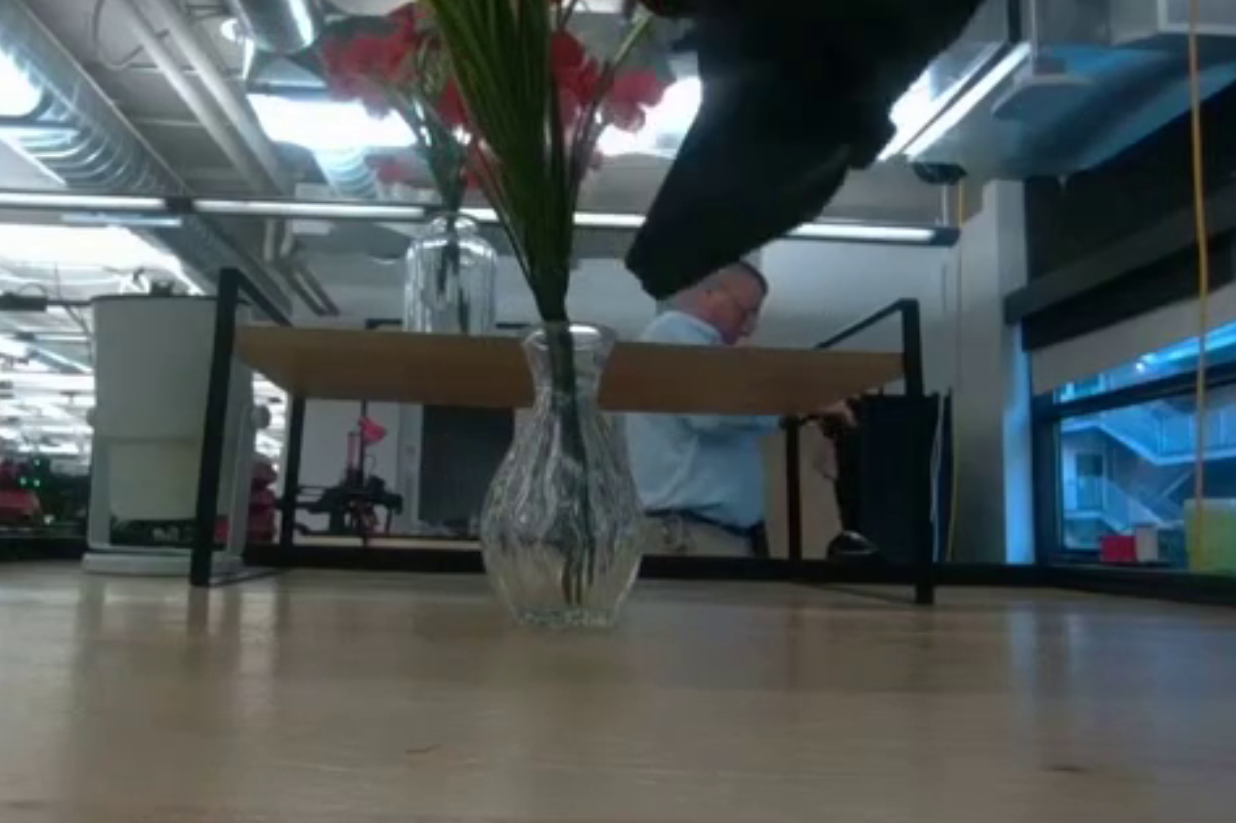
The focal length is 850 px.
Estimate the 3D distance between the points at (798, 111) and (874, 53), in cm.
3.7
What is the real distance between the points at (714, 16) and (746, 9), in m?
0.018
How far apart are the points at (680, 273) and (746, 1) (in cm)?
9.8
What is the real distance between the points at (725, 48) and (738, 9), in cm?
8.1
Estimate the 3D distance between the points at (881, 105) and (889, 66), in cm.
1.8
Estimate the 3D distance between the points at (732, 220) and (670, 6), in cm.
11.6
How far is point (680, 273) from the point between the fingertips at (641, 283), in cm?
3.1
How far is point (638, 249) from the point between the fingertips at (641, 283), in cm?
3.3
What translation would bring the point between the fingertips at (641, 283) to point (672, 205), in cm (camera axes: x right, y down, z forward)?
0.5, -1.8, -4.0
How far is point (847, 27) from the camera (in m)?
0.213
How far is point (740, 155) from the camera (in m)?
0.271
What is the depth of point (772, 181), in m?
0.264
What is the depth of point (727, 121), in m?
0.270
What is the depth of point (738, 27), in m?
0.327
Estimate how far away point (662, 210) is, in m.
0.281
